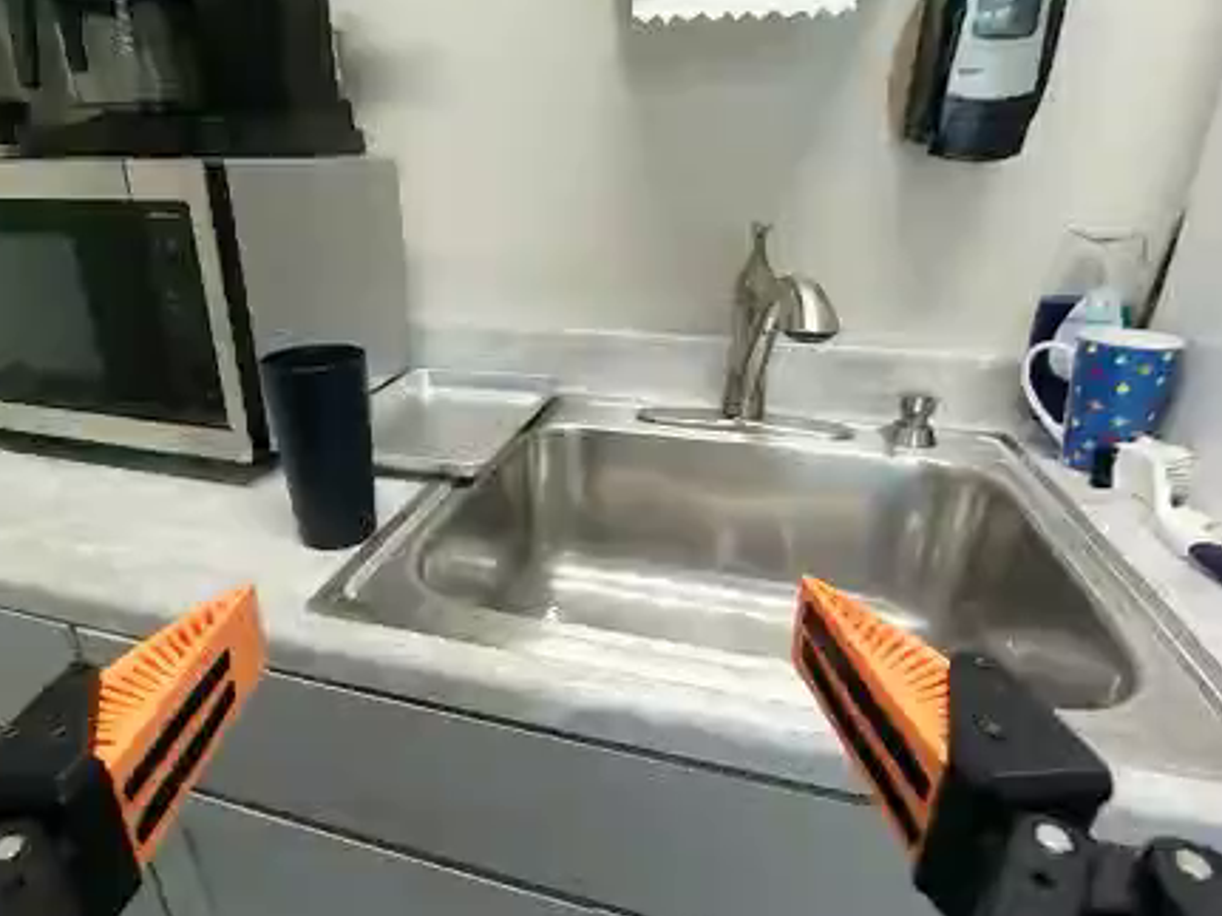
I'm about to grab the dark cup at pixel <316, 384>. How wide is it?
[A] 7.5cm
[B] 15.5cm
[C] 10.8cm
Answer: A
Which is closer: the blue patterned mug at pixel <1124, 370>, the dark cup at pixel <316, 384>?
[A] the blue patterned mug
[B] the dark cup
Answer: B
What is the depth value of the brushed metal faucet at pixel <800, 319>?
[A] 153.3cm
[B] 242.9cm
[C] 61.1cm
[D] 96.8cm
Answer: C
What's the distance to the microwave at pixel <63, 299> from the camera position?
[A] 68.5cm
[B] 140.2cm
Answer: A
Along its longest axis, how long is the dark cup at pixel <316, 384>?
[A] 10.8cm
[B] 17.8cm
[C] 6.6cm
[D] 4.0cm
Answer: B
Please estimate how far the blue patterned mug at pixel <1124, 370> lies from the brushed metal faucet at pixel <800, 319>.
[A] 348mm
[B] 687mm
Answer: A
